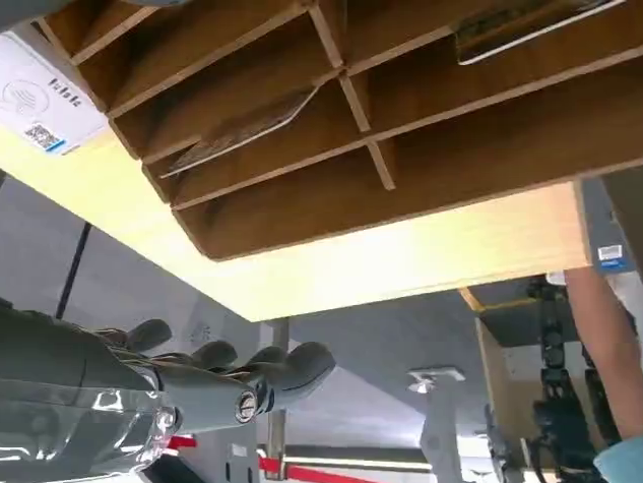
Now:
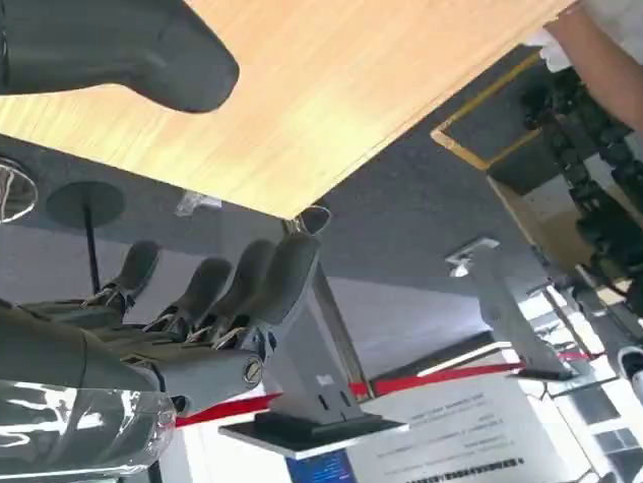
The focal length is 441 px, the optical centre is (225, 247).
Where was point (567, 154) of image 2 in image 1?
[553, 336]
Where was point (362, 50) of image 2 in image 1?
[361, 233]
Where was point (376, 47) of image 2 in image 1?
[374, 236]
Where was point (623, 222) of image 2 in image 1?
[575, 422]
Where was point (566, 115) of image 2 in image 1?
[565, 297]
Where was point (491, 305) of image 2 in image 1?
[432, 434]
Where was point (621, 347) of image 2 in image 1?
out of view
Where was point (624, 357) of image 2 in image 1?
out of view
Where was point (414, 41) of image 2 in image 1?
[411, 244]
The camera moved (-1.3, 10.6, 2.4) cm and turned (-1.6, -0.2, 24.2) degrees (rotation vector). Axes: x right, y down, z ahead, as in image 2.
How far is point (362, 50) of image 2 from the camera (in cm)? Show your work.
Same point in image 1: (361, 233)
Lens distortion: small
With the camera's turn undone = (361, 233) rotated by (1.6, 0.2, -24.2) degrees = (343, 166)
Shift in y = 166 - 50 = 116 px
Pixels from centre = 166 - 247 = -81 px
Depth = (focal length × move down - pixels from centre × move ahead) / shift = (441 × 10.6 - (-81) × 2.4) / 116 = (4674.6 - (-194.4)) / 116 = 4869 / 116 = 42.0 cm
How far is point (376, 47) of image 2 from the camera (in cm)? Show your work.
Same point in image 1: (374, 236)
Lens distortion: small
With the camera's turn undone = (374, 236) rotated by (1.6, 0.2, -24.2) degrees = (356, 163)
Shift in y = 163 - 47 = 116 px
Pixels from centre = 163 - 247 = -84 px
Depth = (focal length × move down - pixels from centre × move ahead) / shift = (441 × 10.6 - (-84) × 2.4) / 116 = (4674.6 - (-201.6)) / 116 = 4876.2 / 116 = 42.0 cm
